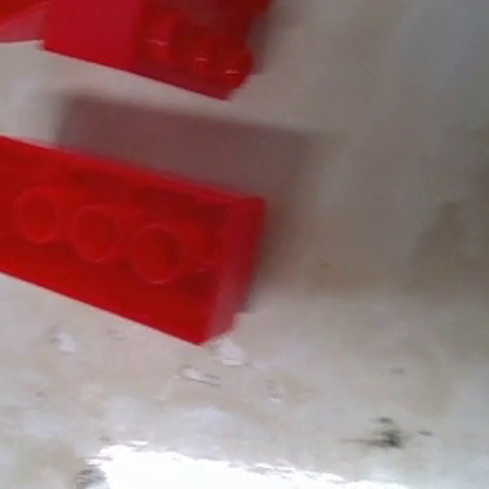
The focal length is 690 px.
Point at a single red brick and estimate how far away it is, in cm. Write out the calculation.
Pixel: (121, 236)
Edges: (98, 308), (133, 167)
Span in pixels = √((133 - 98)² + (308 - 167)²) = 145 px
True span ≈ 3.2 cm
Distance from the camera = focal length × true span / span in pixels = 690 × 3.2 / 145 = 15.2 cm
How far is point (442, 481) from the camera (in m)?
0.147
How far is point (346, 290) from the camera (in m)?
0.152
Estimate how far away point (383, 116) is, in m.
0.145
